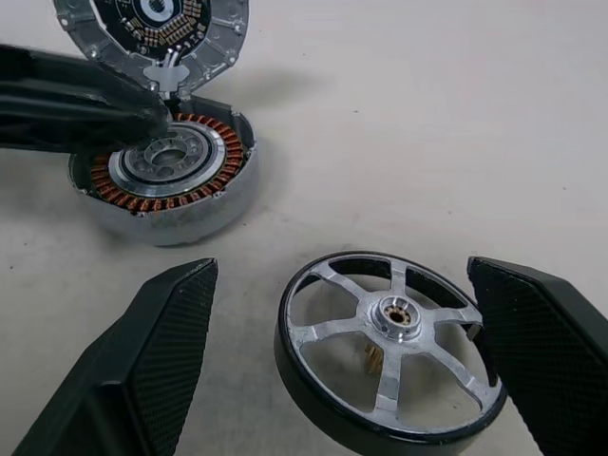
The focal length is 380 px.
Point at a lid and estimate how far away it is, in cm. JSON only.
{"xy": [172, 45], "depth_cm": 19.6}
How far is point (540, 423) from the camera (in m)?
0.072
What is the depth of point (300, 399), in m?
0.117
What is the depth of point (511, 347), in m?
0.083
